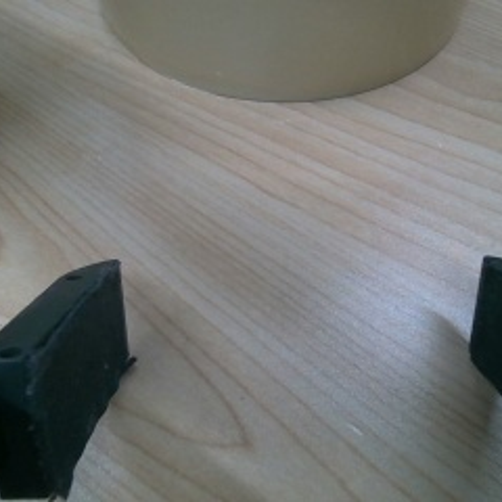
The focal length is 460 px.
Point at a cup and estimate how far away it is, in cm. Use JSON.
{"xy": [249, 49], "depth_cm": 12.6}
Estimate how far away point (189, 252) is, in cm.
11.4
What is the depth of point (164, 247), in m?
0.12
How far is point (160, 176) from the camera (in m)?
0.13
